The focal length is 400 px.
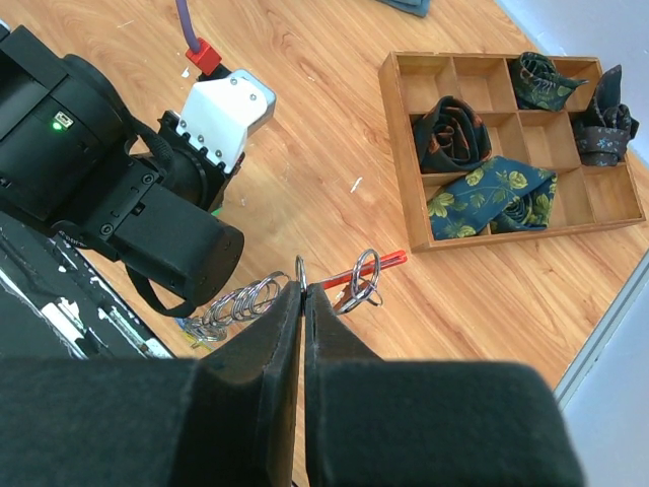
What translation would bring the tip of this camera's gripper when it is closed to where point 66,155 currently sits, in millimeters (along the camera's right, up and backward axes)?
(-120, 62, -44)

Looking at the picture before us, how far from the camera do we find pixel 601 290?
1.856ft

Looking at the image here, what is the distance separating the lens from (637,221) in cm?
54.6

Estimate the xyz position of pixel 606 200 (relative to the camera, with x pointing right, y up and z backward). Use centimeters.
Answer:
(42.6, 6.0, -58.3)

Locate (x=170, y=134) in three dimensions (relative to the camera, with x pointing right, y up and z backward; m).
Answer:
(-0.122, 0.086, -0.319)

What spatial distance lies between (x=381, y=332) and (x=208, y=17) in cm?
45.7

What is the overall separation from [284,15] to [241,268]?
0.351 m

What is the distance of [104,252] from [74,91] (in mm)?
97

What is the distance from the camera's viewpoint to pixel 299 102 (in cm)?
51.4

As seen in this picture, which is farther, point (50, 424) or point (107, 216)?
point (107, 216)

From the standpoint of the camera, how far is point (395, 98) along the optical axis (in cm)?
50.7

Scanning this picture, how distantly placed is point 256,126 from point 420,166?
0.246 metres

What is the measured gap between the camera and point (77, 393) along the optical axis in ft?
0.104

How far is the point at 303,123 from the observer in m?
0.509

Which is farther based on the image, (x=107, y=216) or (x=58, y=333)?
(x=58, y=333)

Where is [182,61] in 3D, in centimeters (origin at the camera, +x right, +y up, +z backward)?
(-17.3, 22.3, -48.7)

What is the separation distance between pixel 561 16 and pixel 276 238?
0.564m

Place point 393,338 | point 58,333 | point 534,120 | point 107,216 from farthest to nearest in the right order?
point 534,120 > point 393,338 > point 58,333 > point 107,216

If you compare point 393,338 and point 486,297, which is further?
point 486,297

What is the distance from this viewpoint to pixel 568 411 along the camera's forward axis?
518 millimetres

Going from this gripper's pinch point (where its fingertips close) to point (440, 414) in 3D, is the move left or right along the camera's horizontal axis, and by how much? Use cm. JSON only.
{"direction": "right", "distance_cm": 1.6}

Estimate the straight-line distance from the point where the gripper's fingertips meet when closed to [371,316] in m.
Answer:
0.343

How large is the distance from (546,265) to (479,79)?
0.288 m

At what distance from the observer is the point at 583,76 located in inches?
23.70

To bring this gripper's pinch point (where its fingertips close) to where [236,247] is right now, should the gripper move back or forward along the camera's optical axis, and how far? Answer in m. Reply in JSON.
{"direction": "forward", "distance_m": 0.116}

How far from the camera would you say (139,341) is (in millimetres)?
413

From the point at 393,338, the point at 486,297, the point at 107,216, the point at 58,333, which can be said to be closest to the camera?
the point at 107,216
